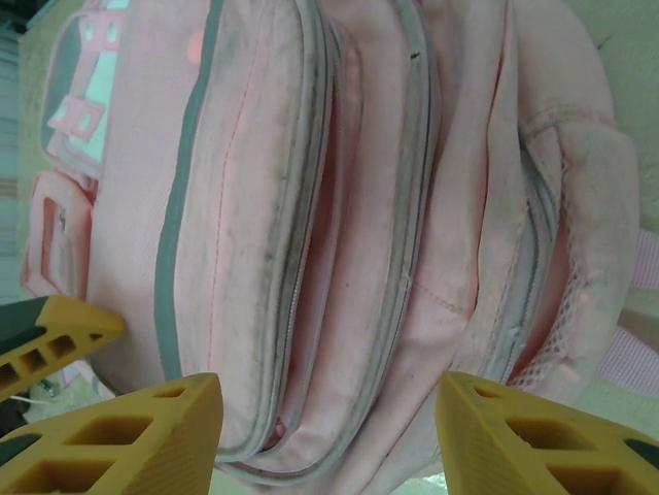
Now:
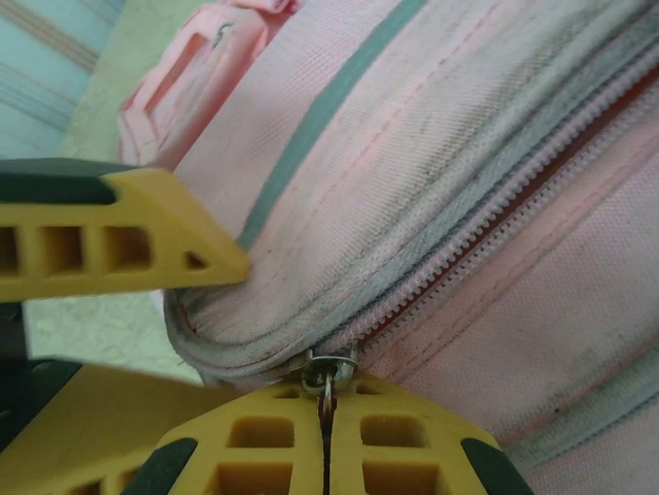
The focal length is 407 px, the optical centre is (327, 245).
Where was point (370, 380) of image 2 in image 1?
on the gripper
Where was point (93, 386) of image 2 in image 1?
out of view
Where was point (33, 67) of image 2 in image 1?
out of view
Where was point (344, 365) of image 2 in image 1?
moved
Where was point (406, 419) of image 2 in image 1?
on the gripper
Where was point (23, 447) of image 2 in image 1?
out of view
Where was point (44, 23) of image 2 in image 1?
out of view
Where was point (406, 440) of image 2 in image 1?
on the gripper
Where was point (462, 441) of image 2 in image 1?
on the gripper
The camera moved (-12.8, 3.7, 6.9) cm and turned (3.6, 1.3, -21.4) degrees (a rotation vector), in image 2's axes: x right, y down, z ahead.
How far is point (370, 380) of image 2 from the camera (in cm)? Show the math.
Match in image 1: it moves with the camera, so can't triangulate
Depth ~ 8.6 cm
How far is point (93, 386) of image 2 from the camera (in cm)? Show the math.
Match in image 1: out of view, so can't triangulate
Depth ~ 12.2 cm
